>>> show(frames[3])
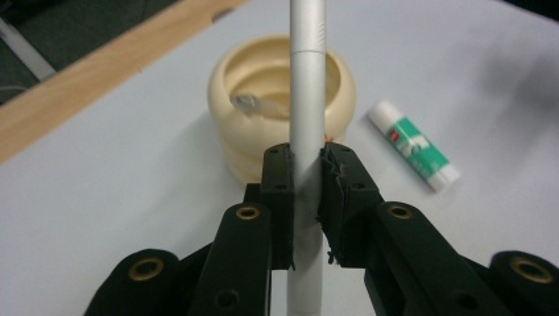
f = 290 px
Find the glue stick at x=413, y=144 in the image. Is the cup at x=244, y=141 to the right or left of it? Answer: Left
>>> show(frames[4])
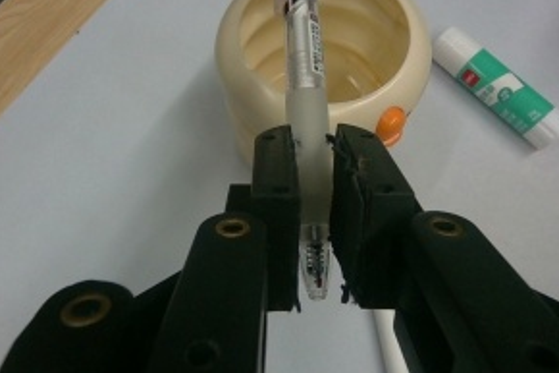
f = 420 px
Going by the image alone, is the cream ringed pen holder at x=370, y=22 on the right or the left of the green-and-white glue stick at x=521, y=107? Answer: Left
